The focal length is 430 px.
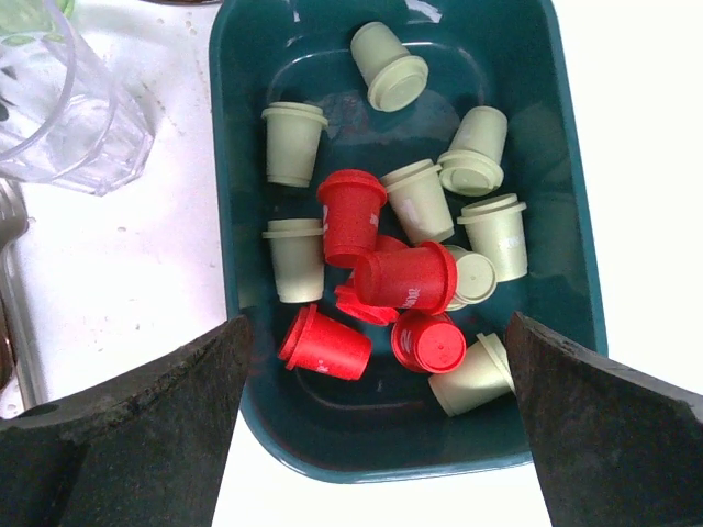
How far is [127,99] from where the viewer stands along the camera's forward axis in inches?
9.42

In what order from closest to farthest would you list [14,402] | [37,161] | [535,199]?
[37,161] < [535,199] < [14,402]

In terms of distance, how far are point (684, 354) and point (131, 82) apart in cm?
37.5

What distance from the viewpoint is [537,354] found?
0.118m

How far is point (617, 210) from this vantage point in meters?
0.259

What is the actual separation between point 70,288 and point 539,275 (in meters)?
0.271

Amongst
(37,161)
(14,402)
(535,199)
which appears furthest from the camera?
(14,402)

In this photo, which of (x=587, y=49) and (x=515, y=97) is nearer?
(x=515, y=97)

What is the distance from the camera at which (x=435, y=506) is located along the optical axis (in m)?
0.245

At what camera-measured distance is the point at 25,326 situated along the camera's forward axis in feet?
0.832

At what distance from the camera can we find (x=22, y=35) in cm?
21.8

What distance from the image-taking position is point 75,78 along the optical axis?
0.176 metres

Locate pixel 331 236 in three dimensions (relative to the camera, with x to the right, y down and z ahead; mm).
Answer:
(-10, -14, 214)

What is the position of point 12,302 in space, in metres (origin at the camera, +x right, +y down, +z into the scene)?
(-0.202, 0.022, 0.253)

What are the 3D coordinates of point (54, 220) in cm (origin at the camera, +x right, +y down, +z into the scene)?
(-18.2, -2.8, 26.1)

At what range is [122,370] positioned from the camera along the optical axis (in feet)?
0.831

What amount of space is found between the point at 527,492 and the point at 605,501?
187 millimetres

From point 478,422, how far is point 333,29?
23.2cm

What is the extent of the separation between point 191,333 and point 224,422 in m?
0.147

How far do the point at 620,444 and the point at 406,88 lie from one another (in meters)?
0.208

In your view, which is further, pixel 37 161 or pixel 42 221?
pixel 42 221

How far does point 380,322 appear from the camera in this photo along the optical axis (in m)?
0.230
